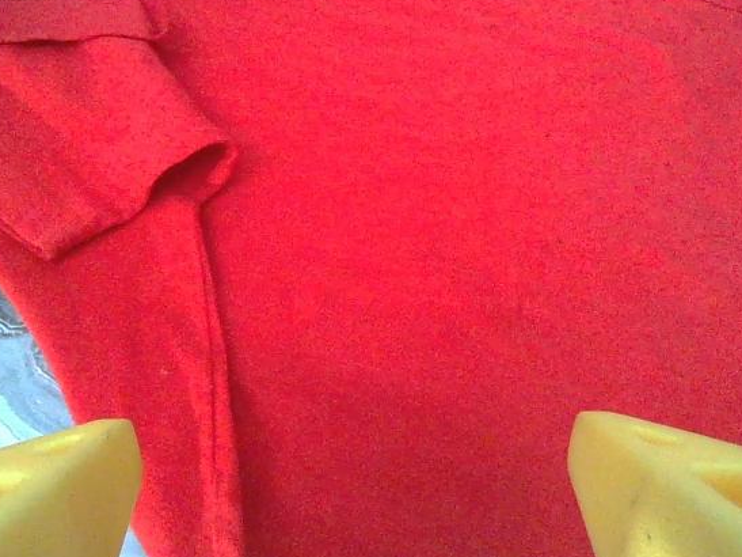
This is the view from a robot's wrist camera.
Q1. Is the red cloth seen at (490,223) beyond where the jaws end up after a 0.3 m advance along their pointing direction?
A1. No

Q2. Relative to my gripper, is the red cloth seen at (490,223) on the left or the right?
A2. The answer is right.

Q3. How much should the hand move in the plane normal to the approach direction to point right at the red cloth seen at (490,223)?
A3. You'd move 0.065 m to the right and 0.026 m down.

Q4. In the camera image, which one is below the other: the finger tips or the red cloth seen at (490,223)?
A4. The finger tips appear below the red cloth seen at (490,223) in the camera image.

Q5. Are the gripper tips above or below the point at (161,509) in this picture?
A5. The gripper tips appear above the point at (161,509) in the picture.

